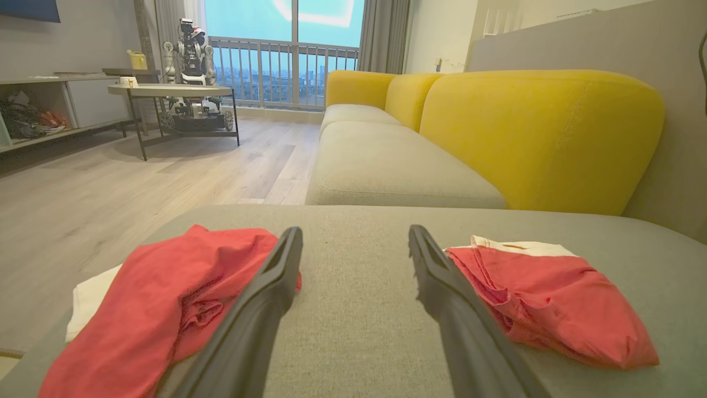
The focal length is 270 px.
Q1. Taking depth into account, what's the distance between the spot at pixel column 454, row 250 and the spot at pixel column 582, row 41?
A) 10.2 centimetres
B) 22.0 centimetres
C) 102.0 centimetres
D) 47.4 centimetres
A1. C

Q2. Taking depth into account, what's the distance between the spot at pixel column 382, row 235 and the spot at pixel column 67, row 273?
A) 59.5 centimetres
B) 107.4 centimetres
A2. B

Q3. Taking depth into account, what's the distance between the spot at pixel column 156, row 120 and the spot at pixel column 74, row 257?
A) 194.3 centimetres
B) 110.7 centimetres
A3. A

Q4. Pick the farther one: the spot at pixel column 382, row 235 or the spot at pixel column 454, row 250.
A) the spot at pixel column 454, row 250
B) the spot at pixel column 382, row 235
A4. B

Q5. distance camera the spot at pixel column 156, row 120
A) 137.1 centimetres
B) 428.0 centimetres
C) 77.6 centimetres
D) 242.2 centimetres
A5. D

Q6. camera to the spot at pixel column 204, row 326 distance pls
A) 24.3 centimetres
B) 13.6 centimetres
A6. A

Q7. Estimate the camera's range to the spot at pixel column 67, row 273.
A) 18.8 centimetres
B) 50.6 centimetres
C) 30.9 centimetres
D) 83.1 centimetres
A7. D

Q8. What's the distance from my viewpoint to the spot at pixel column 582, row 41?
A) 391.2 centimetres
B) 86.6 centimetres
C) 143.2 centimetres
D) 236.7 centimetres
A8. B

